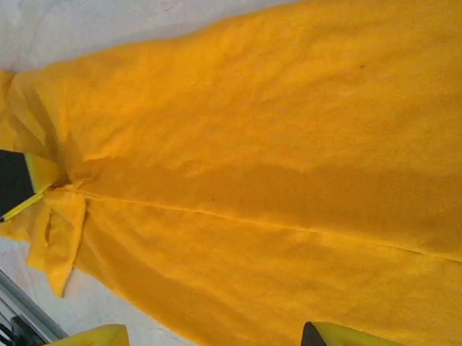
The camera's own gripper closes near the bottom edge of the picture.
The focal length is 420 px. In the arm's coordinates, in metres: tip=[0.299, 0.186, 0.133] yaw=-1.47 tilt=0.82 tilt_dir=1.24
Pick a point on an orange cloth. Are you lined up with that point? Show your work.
Orange cloth: pixel (335, 159)
Spot straight below the gripper: (411, 238)
Error right in the image ≈ -0.036 m
Error up in the image ≈ 0.032 m
Image right, in the arm's axes = (cos(yaw), sin(yaw)) = (cos(-1.47), sin(-1.47)) = (0.101, -0.995)
Image up, in the arm's axes = (-sin(yaw), cos(yaw)) = (0.995, 0.101)
Move = error right × image right + error up × image up = -0.036 × (0.101, -0.995) + 0.032 × (0.995, 0.101) = (0.028, 0.039) m
Target = tip + move = (0.299, 0.186) + (0.028, 0.039) = (0.327, 0.225) m
Length of the move = √(0.028² + 0.039²) = 0.048 m
Lined up (within 0.02 m)? 0.048 ≥ 0.02, so no
